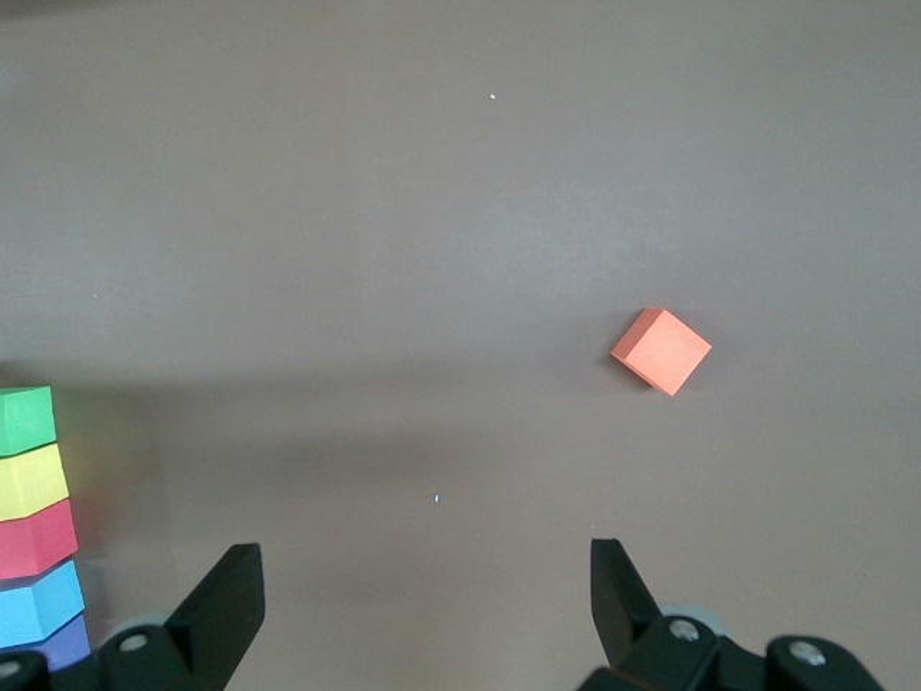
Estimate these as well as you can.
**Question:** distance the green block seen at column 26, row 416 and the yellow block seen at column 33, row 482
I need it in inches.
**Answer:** 2.7

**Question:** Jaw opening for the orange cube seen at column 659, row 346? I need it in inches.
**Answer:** 2.8

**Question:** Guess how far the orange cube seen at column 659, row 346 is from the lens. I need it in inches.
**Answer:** 20.8

